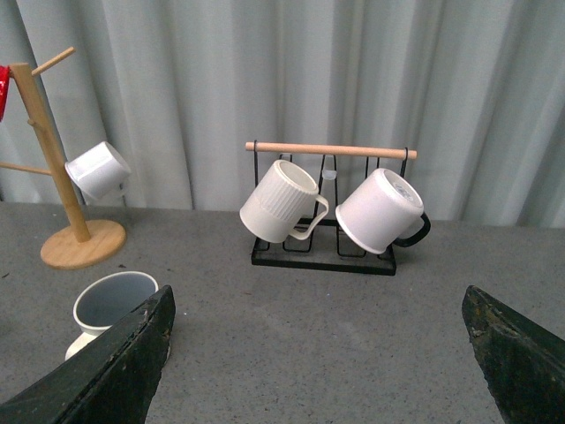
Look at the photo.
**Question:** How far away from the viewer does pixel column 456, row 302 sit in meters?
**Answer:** Relative to the camera, pixel column 456, row 302 sits at a depth of 0.488 meters.

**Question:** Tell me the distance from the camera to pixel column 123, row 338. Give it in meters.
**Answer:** The distance from the camera to pixel column 123, row 338 is 0.074 meters.

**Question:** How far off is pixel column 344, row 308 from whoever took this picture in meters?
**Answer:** Along the camera's viewing axis, pixel column 344, row 308 is 0.479 meters out.

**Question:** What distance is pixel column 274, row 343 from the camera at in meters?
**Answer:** The photo places pixel column 274, row 343 at a depth of 0.429 meters.

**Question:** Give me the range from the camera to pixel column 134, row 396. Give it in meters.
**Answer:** The camera sees pixel column 134, row 396 at a depth of 0.078 meters.

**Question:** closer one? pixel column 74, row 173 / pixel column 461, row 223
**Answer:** From the camera's viewpoint, the closer of pixel column 74, row 173 and pixel column 461, row 223 is pixel column 74, row 173.

